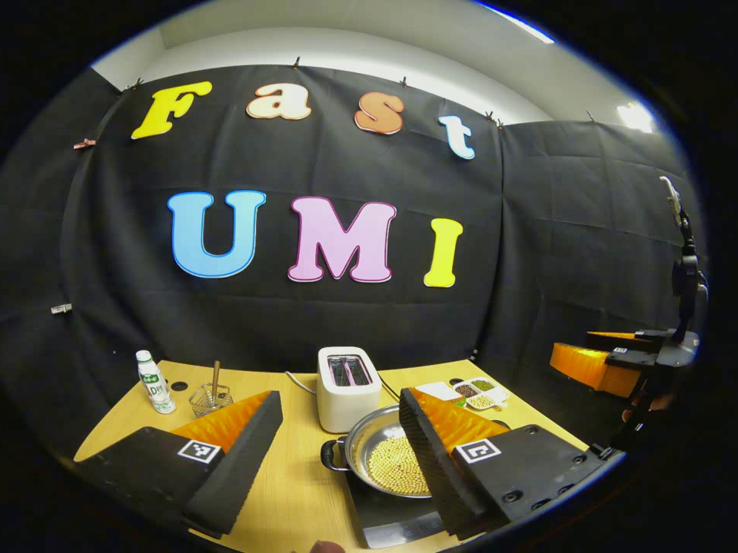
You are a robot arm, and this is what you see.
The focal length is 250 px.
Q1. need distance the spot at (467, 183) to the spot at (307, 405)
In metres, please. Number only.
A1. 1.070

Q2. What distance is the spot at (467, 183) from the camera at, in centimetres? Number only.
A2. 92.2

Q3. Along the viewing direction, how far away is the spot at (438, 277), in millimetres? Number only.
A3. 942

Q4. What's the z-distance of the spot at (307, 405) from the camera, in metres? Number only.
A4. 0.551

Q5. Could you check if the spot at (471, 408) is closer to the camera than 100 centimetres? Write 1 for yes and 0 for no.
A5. 1

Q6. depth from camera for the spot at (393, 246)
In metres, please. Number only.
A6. 0.861

